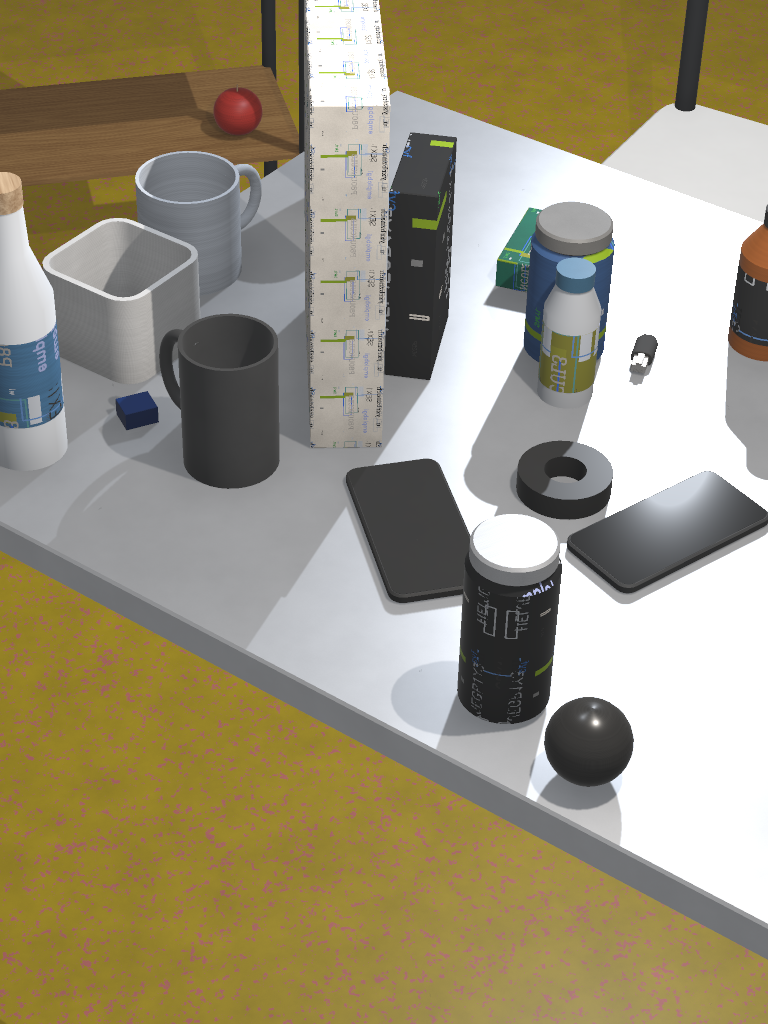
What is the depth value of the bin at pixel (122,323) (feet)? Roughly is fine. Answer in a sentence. The camera is 5 ft from the bin at pixel (122,323).
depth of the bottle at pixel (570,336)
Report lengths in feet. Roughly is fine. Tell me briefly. Somewhere near 5 ft.
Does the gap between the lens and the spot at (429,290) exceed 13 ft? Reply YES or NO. NO
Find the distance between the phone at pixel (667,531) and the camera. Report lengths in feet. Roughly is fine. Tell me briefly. About 5 ft from the camera.
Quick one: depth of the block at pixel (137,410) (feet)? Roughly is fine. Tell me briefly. About 5 ft.
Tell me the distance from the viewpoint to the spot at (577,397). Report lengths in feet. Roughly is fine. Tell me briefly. Roughly 5 ft.
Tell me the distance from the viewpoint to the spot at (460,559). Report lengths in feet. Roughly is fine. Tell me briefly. Looks like 5 ft.
